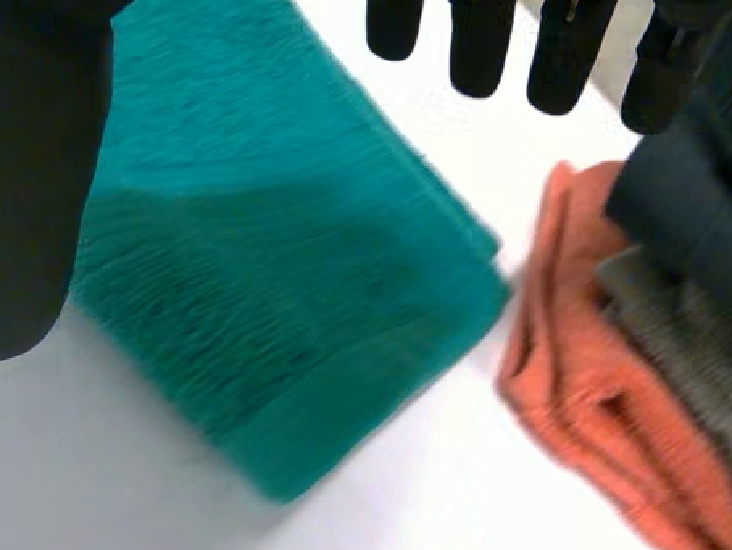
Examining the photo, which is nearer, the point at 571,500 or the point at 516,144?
the point at 571,500

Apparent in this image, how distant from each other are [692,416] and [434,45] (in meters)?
0.283

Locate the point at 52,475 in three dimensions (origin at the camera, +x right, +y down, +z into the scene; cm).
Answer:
(-7.0, 4.5, 13.9)

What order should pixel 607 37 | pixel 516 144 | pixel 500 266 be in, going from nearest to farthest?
pixel 500 266
pixel 516 144
pixel 607 37

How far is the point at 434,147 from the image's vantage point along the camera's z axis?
0.334 metres

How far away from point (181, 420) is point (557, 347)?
5.74 inches

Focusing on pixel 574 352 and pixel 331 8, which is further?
pixel 331 8

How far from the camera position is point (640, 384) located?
219 mm

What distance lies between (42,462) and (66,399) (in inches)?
0.64

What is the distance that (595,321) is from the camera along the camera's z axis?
0.239 m

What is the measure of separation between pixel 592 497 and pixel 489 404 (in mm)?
58

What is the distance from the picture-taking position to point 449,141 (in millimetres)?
349

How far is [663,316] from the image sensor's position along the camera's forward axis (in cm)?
22.7

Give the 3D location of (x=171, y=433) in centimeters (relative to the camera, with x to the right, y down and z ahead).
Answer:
(-5.0, 4.1, 16.0)

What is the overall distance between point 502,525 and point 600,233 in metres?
0.145

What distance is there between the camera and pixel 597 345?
22.8cm

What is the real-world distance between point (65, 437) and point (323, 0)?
0.283 m

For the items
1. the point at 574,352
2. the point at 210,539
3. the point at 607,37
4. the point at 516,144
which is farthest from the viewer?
the point at 607,37

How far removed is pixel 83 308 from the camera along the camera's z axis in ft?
0.542

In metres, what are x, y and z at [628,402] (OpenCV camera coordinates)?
(0.094, 0.046, 0.224)

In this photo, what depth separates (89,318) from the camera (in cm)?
16.4

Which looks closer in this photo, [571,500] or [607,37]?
[571,500]

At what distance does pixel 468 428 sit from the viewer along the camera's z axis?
0.745ft
